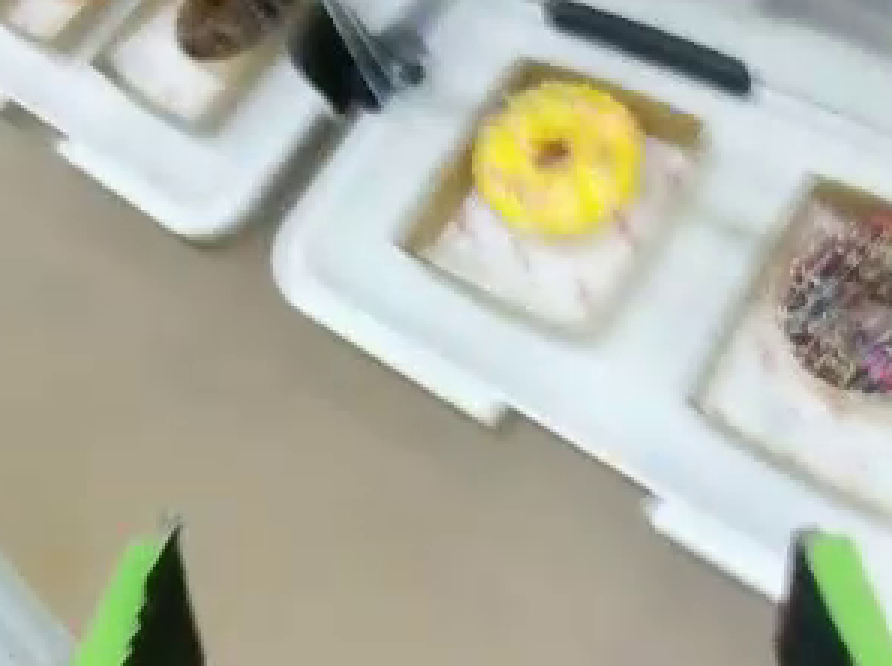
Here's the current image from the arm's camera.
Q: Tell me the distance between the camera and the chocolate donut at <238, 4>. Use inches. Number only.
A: 29.5
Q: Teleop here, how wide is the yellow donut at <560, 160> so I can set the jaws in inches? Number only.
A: 3.6
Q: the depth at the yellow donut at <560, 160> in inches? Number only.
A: 23.9
